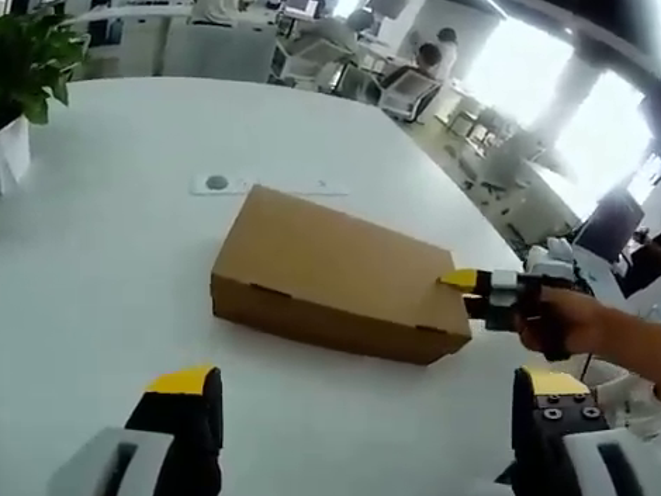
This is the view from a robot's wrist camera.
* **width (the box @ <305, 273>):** 16.7 centimetres
